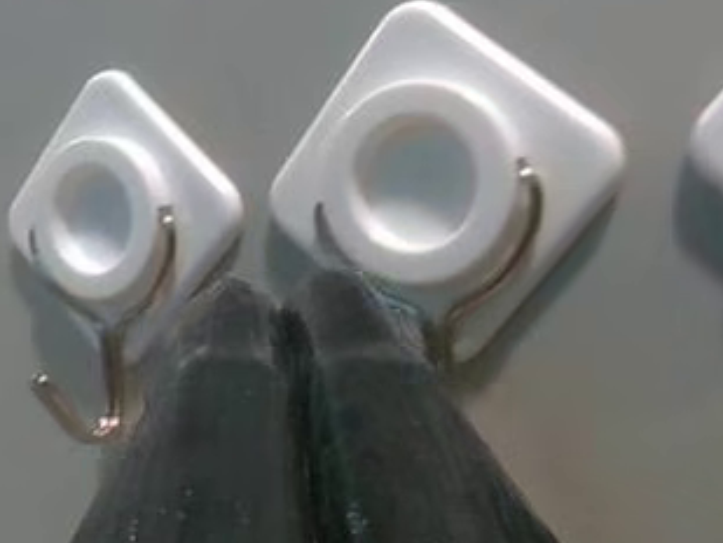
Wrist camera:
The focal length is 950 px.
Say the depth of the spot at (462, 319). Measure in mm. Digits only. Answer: 132
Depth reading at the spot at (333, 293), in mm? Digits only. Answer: 91
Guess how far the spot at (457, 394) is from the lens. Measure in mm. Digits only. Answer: 140
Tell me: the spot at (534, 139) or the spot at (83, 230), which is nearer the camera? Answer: spot at (534, 139)
